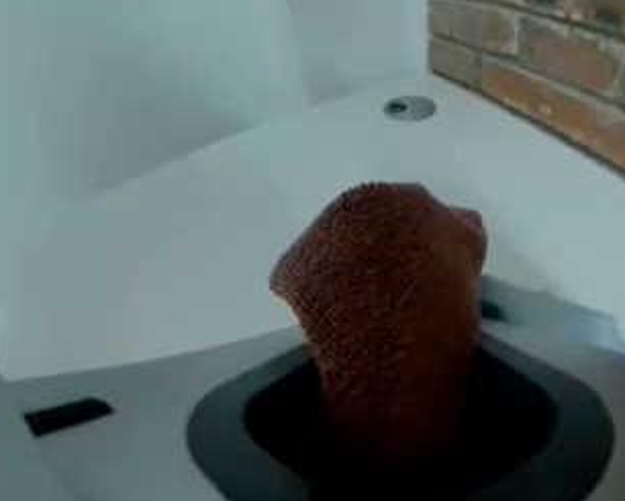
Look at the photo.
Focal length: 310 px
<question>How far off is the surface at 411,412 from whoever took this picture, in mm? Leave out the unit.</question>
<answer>73</answer>
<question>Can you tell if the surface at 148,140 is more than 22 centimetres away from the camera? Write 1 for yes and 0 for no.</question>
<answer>1</answer>
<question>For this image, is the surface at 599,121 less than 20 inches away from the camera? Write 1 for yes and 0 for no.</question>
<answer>1</answer>
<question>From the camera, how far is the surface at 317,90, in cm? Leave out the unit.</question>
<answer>39.9</answer>
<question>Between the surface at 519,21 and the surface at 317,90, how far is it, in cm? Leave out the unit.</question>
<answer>28.1</answer>
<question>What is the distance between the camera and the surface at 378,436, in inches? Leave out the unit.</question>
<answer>3.0</answer>
